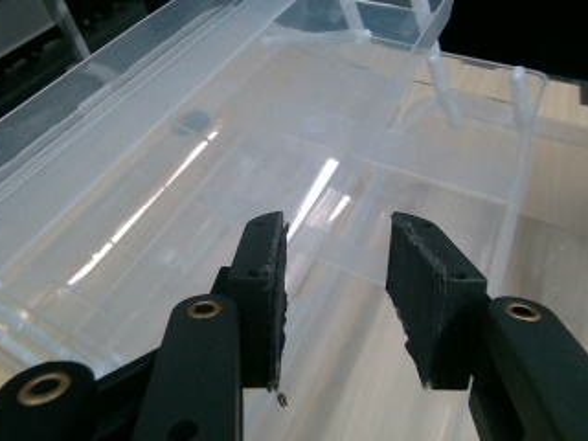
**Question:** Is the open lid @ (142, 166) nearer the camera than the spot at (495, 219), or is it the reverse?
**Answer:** the spot at (495, 219)

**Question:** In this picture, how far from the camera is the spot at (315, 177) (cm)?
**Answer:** 41.7 cm

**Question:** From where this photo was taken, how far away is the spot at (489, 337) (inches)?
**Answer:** 2.7 in

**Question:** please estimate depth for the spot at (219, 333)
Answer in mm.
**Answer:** 65 mm

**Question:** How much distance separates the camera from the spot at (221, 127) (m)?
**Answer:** 0.472 m

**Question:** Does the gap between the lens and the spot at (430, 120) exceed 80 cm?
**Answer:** nope

